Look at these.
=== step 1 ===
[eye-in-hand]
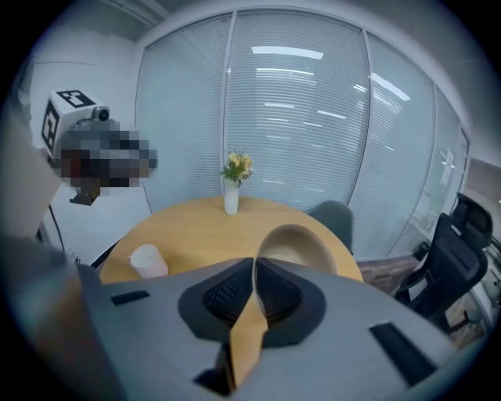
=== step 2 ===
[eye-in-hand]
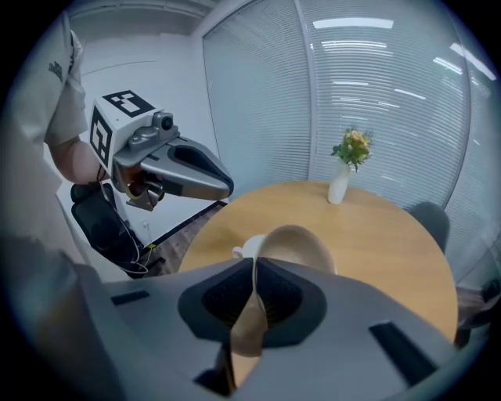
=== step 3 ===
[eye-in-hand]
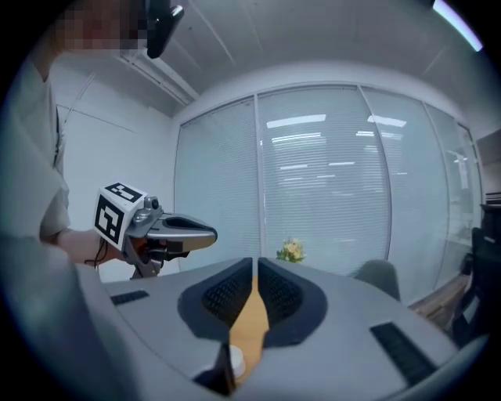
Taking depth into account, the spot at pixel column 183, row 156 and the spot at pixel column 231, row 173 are 0.738 m apart.
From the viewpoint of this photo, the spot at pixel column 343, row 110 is 0.764 m away.
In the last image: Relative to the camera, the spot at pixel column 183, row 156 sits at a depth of 1.269 m.
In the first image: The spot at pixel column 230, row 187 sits 0.561 m from the camera.
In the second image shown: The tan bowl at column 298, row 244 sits 0.142 m from the camera.
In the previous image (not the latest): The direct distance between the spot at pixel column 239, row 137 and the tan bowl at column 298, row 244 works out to 1.156 m.
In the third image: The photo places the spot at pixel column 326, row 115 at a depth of 0.815 m.
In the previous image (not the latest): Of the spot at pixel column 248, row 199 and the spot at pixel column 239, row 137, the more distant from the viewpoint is the spot at pixel column 239, row 137.
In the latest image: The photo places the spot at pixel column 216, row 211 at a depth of 1.082 m.
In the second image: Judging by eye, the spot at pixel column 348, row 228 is 0.355 m from the camera.
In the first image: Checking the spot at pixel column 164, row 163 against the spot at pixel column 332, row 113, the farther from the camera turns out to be the spot at pixel column 164, row 163.
